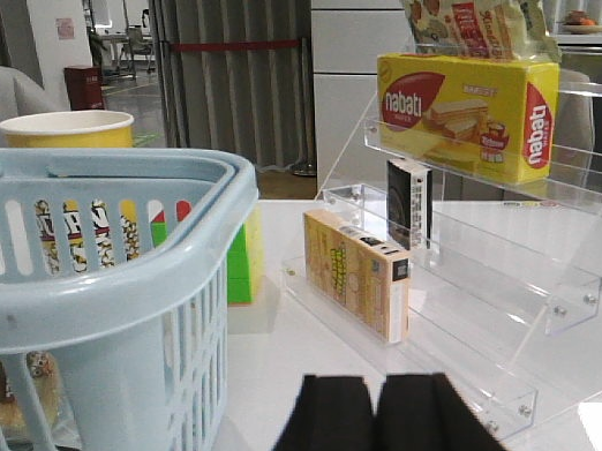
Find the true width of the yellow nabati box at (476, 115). 3.7 inches.
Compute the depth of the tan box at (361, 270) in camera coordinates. 20.0 inches.
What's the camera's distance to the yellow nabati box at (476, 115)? 18.6 inches.
